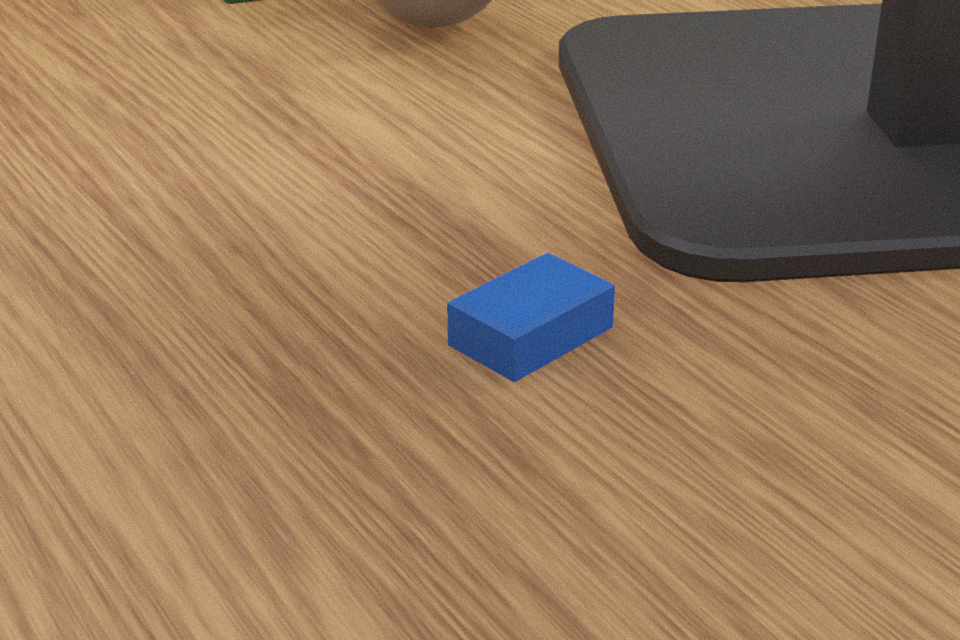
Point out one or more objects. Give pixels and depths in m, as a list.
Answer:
- block (530,316): 0.352 m

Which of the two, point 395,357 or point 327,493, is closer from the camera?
point 327,493

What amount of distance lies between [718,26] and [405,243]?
16.7cm

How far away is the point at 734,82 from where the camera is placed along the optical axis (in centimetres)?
47.7

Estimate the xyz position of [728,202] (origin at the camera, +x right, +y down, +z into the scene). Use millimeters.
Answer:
(66, -31, 408)

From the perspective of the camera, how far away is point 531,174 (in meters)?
0.445

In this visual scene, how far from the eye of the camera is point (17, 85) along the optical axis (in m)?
0.502

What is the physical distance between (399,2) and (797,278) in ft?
0.640

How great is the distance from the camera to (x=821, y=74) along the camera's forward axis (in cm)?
48.2

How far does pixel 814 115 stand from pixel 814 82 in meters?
0.025

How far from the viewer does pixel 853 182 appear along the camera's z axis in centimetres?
41.8

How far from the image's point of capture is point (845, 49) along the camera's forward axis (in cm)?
50.0

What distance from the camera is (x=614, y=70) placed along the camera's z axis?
48.6 centimetres

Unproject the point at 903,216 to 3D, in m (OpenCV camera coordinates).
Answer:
(0.111, -0.027, 0.401)

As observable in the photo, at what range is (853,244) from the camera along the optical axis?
0.390 metres

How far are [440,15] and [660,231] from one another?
0.165 m

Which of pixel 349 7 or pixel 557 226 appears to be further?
pixel 349 7

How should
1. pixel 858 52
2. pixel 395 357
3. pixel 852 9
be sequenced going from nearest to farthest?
pixel 395 357
pixel 858 52
pixel 852 9
